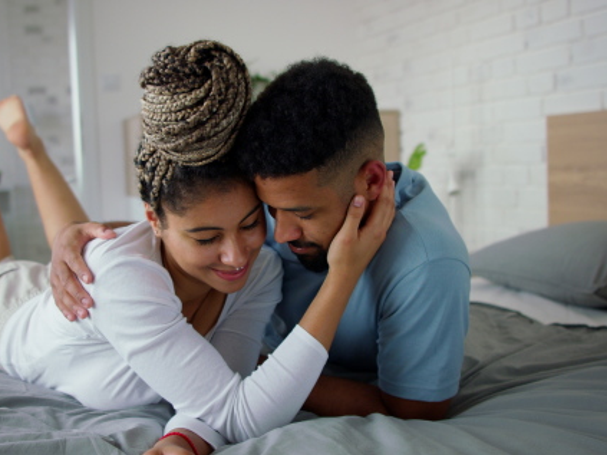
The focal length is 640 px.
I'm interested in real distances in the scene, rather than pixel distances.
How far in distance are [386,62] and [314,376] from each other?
320 cm

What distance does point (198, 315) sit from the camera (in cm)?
129

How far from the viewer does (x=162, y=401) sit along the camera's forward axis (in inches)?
50.1

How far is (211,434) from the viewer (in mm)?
1006

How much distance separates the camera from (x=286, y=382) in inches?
39.4

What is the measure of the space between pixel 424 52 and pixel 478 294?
5.91 feet

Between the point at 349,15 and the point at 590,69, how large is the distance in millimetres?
2056

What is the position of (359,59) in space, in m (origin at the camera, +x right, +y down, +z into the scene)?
(0.36, -1.10, 4.22)

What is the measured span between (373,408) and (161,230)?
19.6 inches

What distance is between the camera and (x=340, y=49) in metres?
4.29

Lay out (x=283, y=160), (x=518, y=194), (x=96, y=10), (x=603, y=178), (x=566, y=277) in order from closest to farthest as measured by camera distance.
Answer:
(x=283, y=160), (x=566, y=277), (x=603, y=178), (x=518, y=194), (x=96, y=10)

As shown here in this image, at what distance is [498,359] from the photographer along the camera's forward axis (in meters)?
1.44

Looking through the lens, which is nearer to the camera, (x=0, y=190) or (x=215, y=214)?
(x=215, y=214)

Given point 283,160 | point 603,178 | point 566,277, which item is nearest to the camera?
point 283,160

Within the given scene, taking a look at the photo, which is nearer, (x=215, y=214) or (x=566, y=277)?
(x=215, y=214)

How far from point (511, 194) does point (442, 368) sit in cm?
209

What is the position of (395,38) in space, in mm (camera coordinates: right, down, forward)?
(543, -1126, 3843)

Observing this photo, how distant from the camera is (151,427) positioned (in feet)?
3.58

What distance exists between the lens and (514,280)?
7.13 feet

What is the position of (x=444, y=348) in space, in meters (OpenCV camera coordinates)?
(0.24, 0.20, 1.10)

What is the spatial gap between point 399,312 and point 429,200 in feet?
0.89

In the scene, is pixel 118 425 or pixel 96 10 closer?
pixel 118 425

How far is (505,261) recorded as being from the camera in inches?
87.6
